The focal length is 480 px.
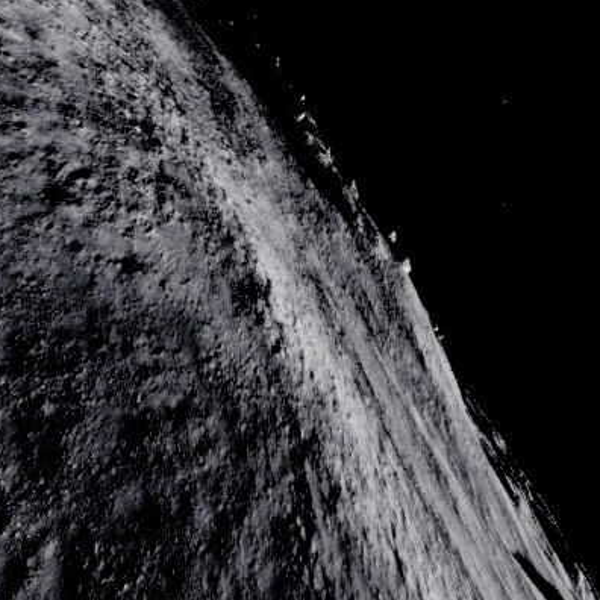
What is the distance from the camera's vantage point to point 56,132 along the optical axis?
14852 mm

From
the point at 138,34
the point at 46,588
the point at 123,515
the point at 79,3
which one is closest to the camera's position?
the point at 46,588

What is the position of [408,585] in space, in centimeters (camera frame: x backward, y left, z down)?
(-1951, -384, 1036)

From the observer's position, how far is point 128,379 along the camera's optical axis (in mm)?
11744

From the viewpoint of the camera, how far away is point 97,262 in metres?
13.2

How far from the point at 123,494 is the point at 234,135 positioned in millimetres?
49768

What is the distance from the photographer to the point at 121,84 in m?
23.5

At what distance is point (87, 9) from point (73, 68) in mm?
10424

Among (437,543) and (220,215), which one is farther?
(437,543)

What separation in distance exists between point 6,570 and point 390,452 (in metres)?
27.8

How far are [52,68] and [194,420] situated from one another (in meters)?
14.2

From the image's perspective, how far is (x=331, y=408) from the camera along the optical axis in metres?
24.3

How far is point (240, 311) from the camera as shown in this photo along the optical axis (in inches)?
804

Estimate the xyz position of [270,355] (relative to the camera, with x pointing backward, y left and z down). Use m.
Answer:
(-20.62, 1.34, 2.21)

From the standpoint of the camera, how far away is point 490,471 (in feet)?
282

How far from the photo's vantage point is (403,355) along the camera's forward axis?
232 feet

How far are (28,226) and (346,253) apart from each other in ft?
209

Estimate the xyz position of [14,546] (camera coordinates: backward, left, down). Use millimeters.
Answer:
(-7583, 4460, 3780)

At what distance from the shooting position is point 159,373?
13.0m

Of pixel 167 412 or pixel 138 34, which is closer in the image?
pixel 167 412

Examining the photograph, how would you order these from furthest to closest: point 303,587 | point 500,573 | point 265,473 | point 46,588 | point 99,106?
point 500,573 > point 99,106 > point 265,473 > point 303,587 > point 46,588

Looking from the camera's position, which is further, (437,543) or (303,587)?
(437,543)

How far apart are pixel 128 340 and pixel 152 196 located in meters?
8.36
